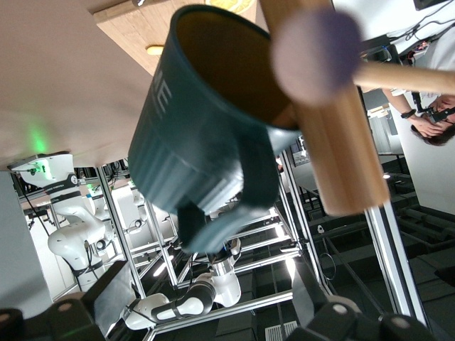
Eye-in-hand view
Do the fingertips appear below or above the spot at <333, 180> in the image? below
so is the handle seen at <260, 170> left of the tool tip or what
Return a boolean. false
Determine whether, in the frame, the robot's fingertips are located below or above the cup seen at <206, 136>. below
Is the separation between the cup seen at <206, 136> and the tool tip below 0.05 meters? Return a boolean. false
